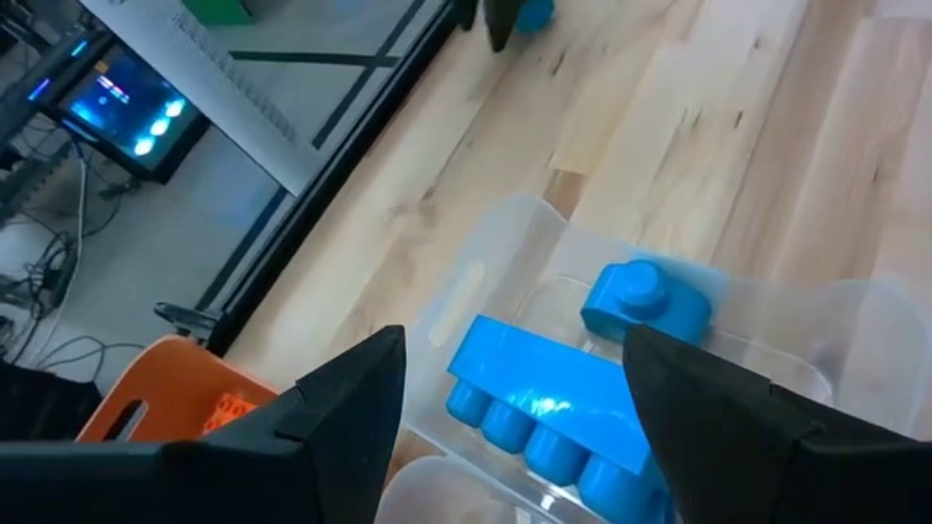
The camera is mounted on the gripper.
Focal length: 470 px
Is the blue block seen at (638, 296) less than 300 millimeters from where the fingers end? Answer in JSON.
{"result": true}

